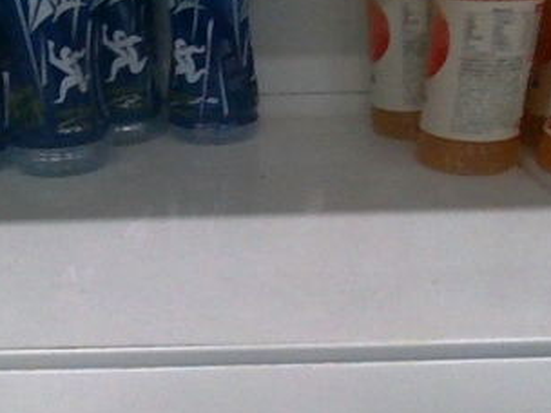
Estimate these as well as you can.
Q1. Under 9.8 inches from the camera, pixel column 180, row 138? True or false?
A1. false

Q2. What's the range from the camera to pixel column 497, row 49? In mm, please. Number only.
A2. 450

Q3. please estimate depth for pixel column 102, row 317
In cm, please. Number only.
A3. 31.1

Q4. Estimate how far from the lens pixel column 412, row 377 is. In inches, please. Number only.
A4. 11.5

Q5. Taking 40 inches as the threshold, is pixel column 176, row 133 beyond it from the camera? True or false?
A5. false

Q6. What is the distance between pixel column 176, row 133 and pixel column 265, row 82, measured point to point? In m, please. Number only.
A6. 0.090

